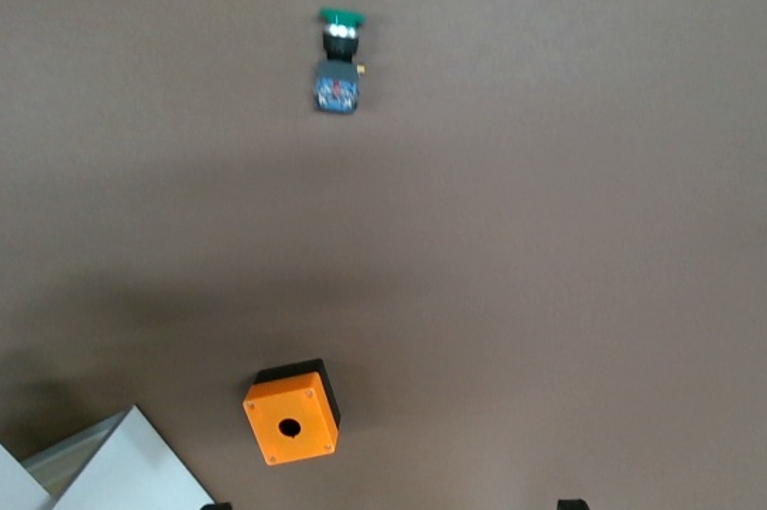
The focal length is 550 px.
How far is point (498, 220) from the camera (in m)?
0.53
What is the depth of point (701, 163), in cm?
52.0
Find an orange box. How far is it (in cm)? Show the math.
Pixel: (289, 401)
Endpoints: (282, 366), (302, 457)
Apparent size = sqrt((302 - 282)**2 + (457 - 366)**2) = 93 px
True size ~ 9.7 cm
Depth = focal length * true size / apparent size = 550 * 9.7 / 93 = 57.4 cm
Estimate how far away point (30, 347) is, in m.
0.56
